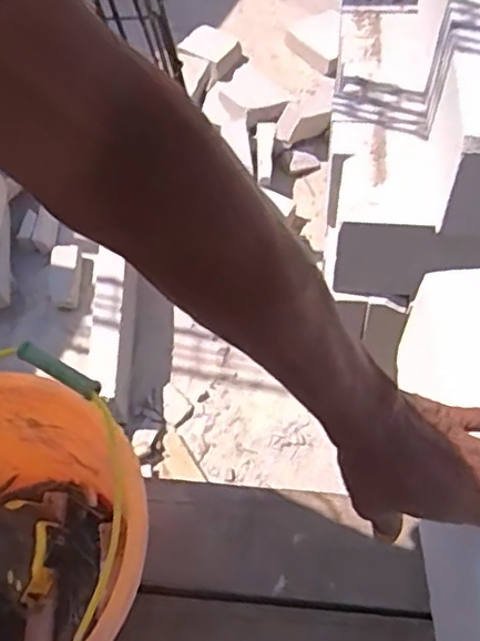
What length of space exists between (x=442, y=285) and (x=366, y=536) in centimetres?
28.4

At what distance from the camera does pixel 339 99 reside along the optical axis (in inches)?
47.39

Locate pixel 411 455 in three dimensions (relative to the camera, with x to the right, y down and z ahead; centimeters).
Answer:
(10.9, 8.6, 42.5)

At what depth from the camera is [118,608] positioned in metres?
0.521

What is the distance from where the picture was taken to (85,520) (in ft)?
2.327

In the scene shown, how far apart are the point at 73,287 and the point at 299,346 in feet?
5.250

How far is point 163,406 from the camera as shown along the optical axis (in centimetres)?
174.1

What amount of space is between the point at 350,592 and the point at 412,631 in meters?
0.070

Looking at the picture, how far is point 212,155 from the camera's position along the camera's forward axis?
0.940 feet

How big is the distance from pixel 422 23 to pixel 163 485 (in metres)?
0.977

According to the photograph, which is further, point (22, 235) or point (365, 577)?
point (22, 235)

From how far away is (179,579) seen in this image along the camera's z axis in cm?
71.5

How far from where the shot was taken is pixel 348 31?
50.44 inches

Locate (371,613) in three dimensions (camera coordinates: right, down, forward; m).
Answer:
(0.135, 0.303, 0.685)

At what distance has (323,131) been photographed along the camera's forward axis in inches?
77.04

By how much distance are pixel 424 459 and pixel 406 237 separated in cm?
68.0

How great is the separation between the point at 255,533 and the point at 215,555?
4.9 cm

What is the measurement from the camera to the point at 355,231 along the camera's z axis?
42.33 inches

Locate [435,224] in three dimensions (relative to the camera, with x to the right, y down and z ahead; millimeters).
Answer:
(294, -143, 1024)
